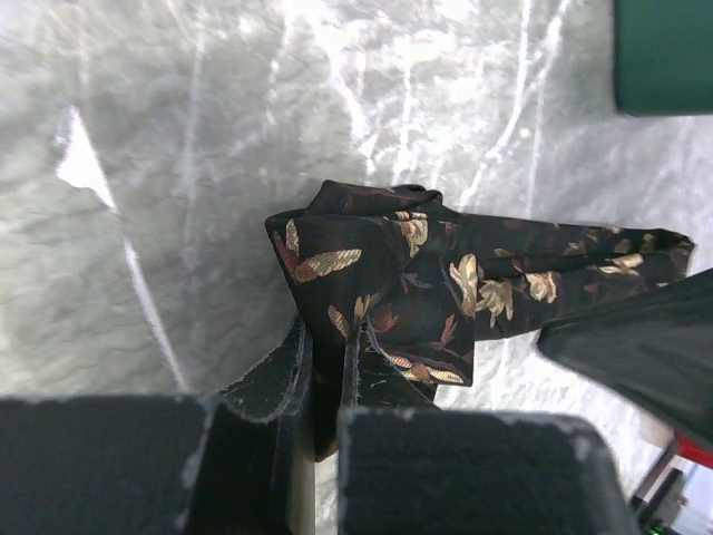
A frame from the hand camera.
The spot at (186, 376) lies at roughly 14.4 cm from the camera.
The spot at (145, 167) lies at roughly 12.6 cm from the camera.
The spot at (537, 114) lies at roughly 23.4 cm from the camera.
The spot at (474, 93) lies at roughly 20.2 cm from the camera.
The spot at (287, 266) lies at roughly 11.6 cm from the camera.
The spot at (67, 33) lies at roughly 11.0 cm from the camera.
